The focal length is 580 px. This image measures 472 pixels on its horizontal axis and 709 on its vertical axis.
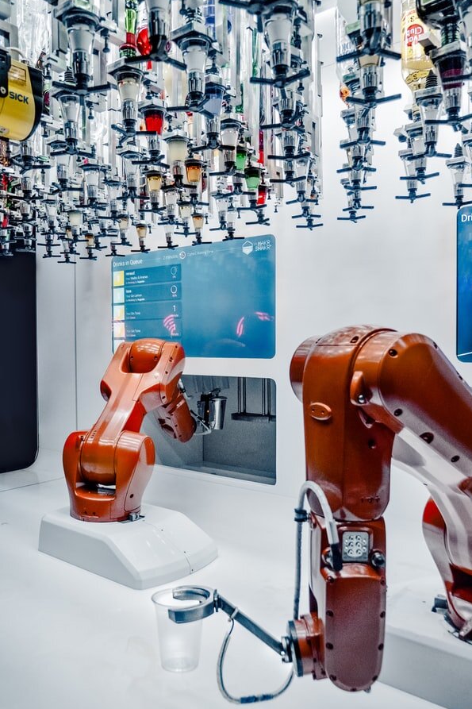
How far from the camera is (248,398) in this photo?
192 inches

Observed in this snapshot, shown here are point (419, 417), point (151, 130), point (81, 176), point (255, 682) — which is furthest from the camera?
point (81, 176)

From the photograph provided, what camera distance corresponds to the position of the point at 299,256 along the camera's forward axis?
379 cm

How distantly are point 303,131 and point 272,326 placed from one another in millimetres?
2277

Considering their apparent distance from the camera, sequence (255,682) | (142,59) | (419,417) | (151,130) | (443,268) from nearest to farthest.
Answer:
(142,59)
(419,417)
(151,130)
(255,682)
(443,268)

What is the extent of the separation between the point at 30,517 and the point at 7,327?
2222mm

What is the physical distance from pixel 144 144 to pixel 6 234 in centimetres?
172

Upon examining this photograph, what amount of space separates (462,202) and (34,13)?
6.01 feet

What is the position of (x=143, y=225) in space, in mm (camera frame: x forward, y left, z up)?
(3159, 506, 705)

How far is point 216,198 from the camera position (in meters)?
2.58

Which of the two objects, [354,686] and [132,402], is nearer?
[354,686]

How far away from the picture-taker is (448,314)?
3.13 meters

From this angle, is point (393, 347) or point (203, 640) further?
point (203, 640)

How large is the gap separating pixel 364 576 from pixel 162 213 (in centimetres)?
215

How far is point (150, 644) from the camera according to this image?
88.8 inches

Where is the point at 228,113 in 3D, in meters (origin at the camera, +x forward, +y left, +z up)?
(1.74, 0.02, 0.73)

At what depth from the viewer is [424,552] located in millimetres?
3125

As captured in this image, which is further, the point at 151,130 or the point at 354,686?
the point at 151,130

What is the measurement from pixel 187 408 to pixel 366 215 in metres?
1.60

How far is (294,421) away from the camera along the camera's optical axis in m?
3.86

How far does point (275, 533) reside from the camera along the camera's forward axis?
3505 millimetres

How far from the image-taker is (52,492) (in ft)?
15.4

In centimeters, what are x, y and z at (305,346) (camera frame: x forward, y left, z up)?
(165, -20, 2)
